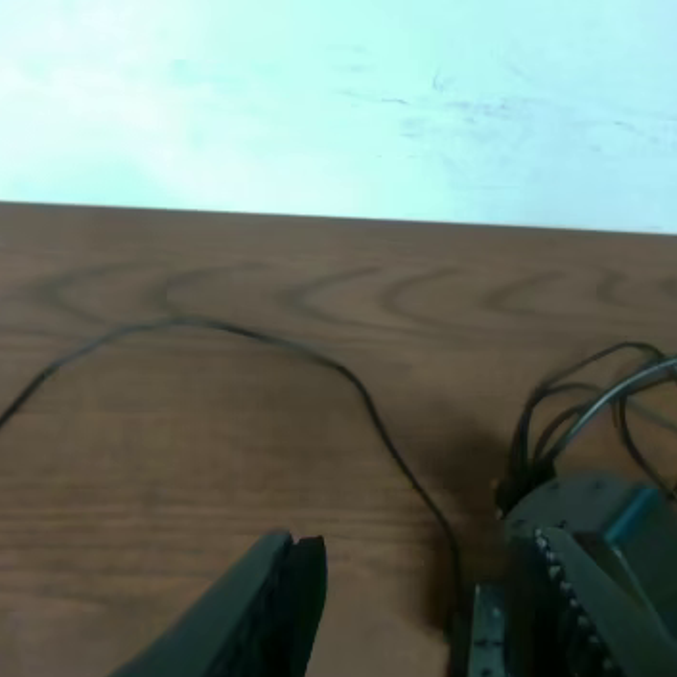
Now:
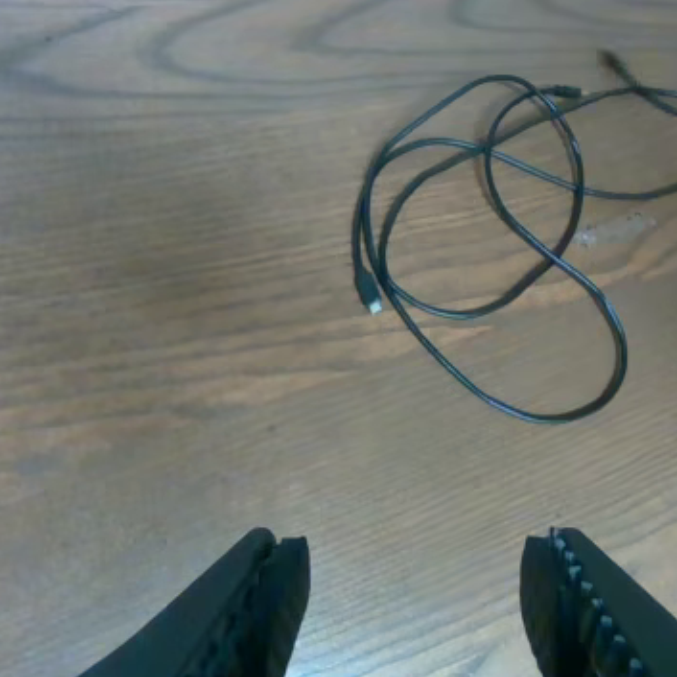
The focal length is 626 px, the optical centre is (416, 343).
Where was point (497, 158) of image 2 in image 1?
[630, 405]
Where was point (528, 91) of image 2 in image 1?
[657, 357]
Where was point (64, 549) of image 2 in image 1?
hidden
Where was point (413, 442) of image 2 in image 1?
hidden
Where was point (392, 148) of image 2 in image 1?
[548, 387]
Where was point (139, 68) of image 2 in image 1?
[375, 308]
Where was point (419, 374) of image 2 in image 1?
hidden
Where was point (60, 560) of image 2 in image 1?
hidden
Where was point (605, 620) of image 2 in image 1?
on the gripper
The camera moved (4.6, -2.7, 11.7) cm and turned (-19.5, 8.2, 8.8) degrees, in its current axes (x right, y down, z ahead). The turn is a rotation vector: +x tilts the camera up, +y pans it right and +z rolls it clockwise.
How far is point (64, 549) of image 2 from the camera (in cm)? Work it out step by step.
Match in image 1: hidden, so can't triangulate
Depth ≈ 31.1 cm
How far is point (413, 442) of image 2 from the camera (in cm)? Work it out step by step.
Match in image 1: hidden, so can't triangulate
Depth ≈ 38.6 cm
